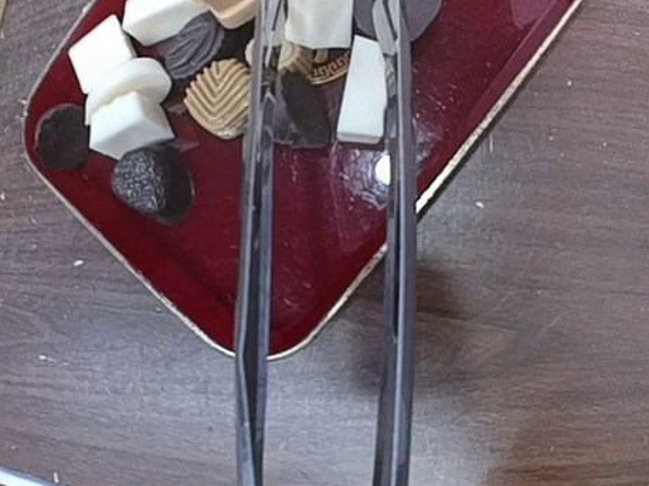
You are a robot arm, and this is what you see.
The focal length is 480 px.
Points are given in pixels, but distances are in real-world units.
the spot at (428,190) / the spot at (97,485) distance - 0.21 m
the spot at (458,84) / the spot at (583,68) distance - 0.05 m
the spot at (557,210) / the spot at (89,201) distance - 0.19 m
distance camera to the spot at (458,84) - 0.17 m
